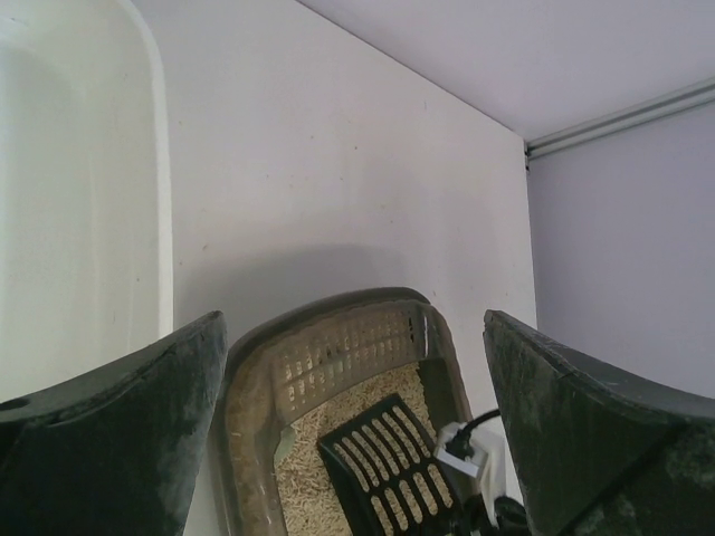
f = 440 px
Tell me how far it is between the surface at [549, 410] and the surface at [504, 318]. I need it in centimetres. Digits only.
3.7
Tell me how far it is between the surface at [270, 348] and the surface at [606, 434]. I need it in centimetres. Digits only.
25.6
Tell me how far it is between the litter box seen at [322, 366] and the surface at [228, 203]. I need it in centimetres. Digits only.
16.3
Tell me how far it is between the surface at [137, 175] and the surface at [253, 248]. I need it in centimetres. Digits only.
12.9
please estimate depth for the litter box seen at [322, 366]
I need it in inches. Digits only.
13.2
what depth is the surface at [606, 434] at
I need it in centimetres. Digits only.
7.6
